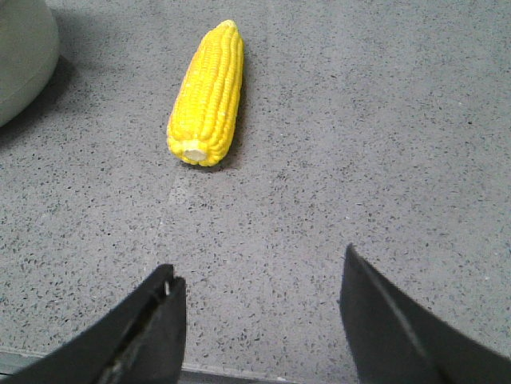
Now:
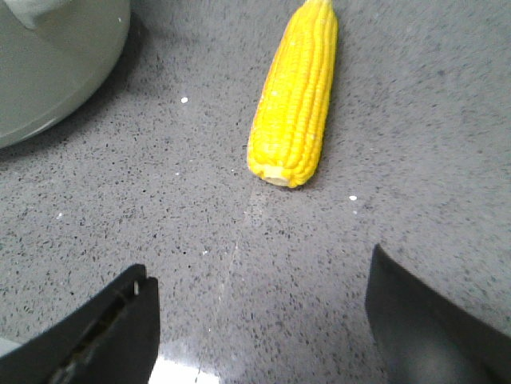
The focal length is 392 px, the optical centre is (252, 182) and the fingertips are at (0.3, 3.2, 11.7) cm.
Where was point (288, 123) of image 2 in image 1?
[201, 103]
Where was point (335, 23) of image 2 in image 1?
[241, 41]
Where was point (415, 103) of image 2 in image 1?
[314, 99]
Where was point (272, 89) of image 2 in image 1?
[186, 82]
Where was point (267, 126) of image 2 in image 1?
[182, 108]
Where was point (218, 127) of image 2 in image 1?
[143, 130]
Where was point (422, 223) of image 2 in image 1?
[328, 183]
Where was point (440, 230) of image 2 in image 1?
[343, 187]
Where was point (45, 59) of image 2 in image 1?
out of view
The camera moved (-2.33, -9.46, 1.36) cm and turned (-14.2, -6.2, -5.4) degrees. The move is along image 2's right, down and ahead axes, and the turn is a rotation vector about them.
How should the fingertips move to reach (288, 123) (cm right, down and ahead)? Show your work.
In image 1: (201, 103)
Lens distortion: small
Without the rotation = (201, 103) rotated by (14.2, 6.2, 5.4) degrees = (254, -8)
Parallax in y = -8 - 123 = -131 px
Pixels from centre = -8 - 182 = -190 px
Depth = (focal length * move down - pixels from centre * move ahead) / parallax = (392 * (-9.46) - (-190) * 1.36) / (-131) = (-3708.32 - (-258.4)) / (-131) = -3449.92 / (-131) = 26.3 cm
Right of the camera = (x - centre x) * depth / focal length = (288 - 252) * 26.3 / 392 = 2.4 cm
Down from the camera = (y - centre y) * depth / focal length = (123 - 182) * 26.3 / 392 = -4.0 cm
From the fingertips = (right, down, depth) - fingertips = (2.4, -4.0, 26.3) - (0.3, 3.2, 11.7) = (2.1, -7.2, 14.6) cm
Would the fingertips close on that exact spot? no
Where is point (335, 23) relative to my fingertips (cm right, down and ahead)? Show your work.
In image 1: (241, 41)
Lens distortion: small
Without the rotation = (241, 41) rotated by (14.2, 6.2, 5.4) degrees = (305, -82)
Parallax in y = -82 - 23 = -105 px
Pixels from centre = -82 - 182 = -264 px
Depth = (focal length * move down - pixels from centre * move ahead) / parallax = (392 * (-9.46) - (-264) * 1.36) / (-105) = (-3708.32 - (-359.04)) / (-105) = -3349.28 / (-105) = 31.9 cm
Right of the camera = (x - centre x) * depth / focal length = (335 - 252) * 31.9 / 392 = 6.8 cm
Down from the camera = (y - centre y) * depth / focal length = (23 - 182) * 31.9 / 392 = -12.9 cm
From the fingertips = (right, down, depth) - fingertips = (6.8, -12.9, 31.9) - (0.3, 3.2, 11.7) = (6.5, -16.1, 20.2) cm
Would the fingertips close on that exact spot? no
